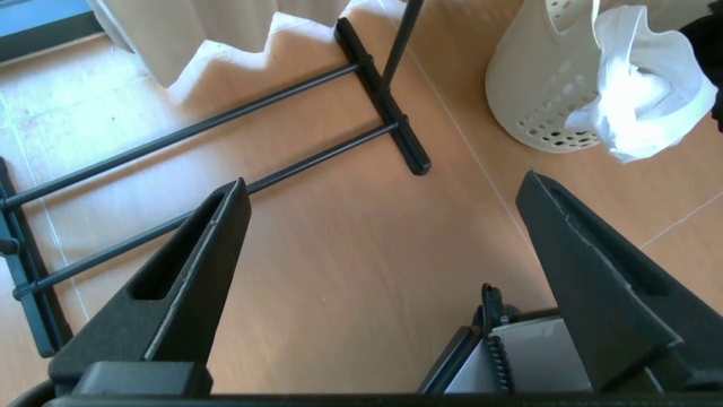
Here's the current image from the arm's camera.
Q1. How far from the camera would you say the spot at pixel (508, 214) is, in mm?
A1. Estimated at 813 mm.

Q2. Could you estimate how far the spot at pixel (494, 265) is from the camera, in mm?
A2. Close to 781 mm.

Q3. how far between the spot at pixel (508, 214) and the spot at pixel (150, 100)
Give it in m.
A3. My estimate is 0.804 m.

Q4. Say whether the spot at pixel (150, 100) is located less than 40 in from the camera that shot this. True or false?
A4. true

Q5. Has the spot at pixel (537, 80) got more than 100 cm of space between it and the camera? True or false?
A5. false

